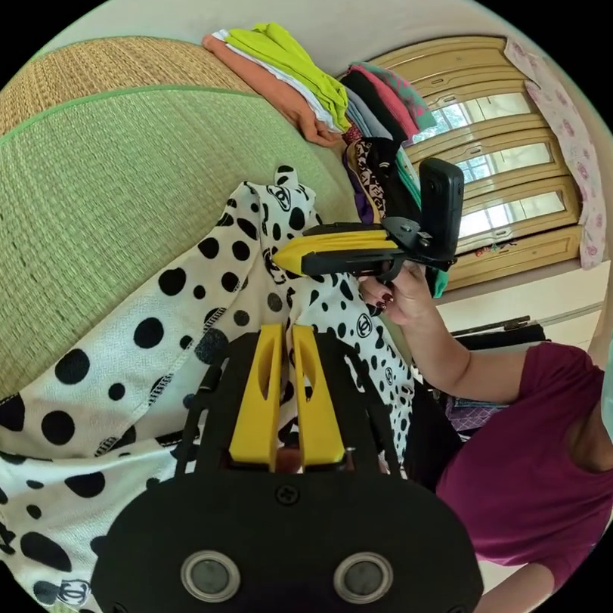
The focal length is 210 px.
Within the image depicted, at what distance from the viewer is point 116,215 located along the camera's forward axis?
0.307 ft

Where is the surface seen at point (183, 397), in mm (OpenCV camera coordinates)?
(-70, 50, 100)

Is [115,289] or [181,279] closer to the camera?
[115,289]

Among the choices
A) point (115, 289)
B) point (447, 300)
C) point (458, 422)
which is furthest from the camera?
point (447, 300)

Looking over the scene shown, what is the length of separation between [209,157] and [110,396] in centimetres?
21.3

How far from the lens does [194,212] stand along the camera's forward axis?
143 millimetres

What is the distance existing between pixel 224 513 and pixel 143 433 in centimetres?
7.8

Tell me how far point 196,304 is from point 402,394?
402mm

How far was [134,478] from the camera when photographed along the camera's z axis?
6.1cm

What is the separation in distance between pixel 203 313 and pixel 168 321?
0.080 ft

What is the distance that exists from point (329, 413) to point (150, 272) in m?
0.125

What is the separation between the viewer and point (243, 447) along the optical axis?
5.7cm

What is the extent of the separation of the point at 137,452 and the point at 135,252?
4.46 inches

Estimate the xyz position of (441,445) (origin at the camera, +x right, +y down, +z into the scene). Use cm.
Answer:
(37.8, 35.7, 42.7)

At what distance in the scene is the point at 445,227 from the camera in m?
0.172

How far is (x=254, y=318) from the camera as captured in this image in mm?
159

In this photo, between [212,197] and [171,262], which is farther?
[212,197]

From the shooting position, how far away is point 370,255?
6.50 inches

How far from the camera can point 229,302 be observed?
144mm

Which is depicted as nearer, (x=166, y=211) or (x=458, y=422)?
(x=166, y=211)

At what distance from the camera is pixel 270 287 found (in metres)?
0.183

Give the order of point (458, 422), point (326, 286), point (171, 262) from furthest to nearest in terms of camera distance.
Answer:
point (458, 422) > point (326, 286) > point (171, 262)

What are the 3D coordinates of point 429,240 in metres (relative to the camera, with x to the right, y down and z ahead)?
(0.122, -0.068, 0.189)
